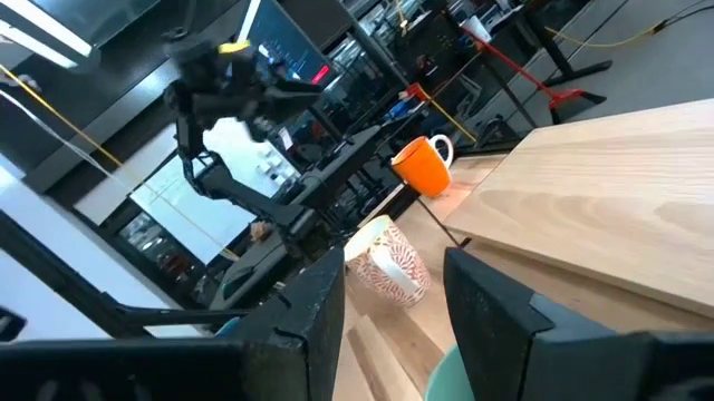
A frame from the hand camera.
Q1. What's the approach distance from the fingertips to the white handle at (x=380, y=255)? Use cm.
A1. Roughly 29.6 cm ahead of the tips.

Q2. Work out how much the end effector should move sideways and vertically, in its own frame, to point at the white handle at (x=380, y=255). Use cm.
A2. It's 0.7 cm right and 16.0 cm down.

